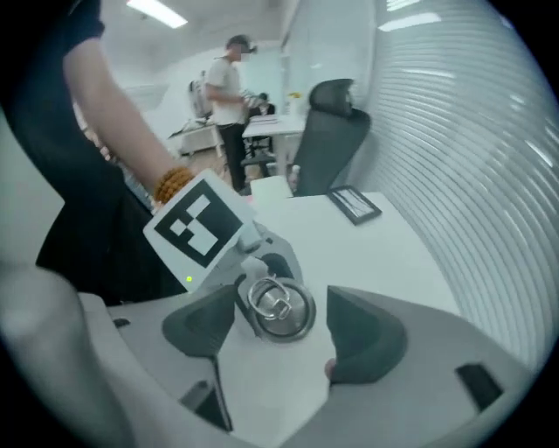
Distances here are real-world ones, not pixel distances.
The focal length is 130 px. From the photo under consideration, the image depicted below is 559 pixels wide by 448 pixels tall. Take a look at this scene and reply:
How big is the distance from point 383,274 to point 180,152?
447.8 cm

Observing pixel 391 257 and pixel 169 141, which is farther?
pixel 169 141

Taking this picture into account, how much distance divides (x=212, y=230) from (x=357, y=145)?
554 mm

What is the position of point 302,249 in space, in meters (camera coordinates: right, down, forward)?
(0.050, 0.061, 0.284)

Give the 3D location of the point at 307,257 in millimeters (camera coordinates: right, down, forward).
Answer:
(58, 76, 271)

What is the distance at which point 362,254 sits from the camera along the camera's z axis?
26.6cm

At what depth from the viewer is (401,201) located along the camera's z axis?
371 mm

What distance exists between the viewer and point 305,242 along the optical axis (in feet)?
0.971

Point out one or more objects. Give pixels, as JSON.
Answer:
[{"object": "steel lid", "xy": [281, 306]}]

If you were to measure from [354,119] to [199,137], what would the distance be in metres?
3.843

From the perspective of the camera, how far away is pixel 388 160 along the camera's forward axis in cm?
39.5

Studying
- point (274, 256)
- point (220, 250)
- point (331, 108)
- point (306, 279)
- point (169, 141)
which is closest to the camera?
point (220, 250)

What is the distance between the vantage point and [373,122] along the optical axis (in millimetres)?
405

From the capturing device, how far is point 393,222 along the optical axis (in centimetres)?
32.0

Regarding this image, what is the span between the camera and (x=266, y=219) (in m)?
0.347

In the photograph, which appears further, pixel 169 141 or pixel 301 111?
pixel 169 141

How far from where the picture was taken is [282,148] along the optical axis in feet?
3.366

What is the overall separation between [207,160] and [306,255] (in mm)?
3323
